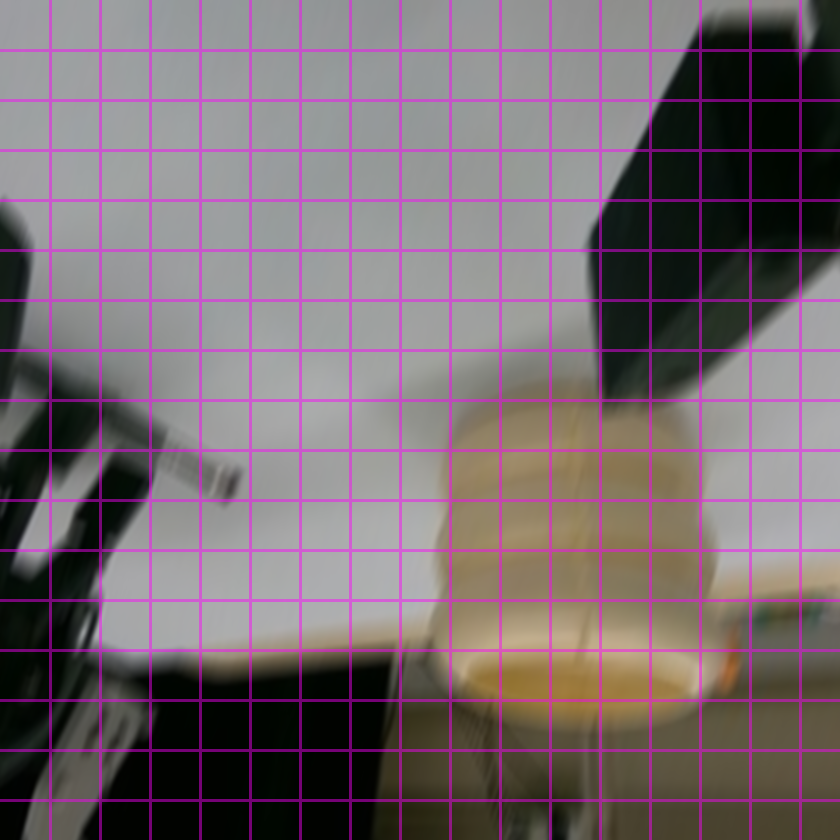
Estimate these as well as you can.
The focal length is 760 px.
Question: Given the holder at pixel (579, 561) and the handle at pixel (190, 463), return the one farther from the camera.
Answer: the handle

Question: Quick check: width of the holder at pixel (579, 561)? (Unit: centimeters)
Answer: 9.9 centimeters

